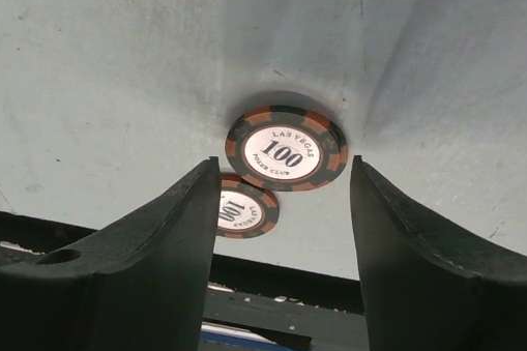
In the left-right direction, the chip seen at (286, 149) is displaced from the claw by 0.1 cm right.
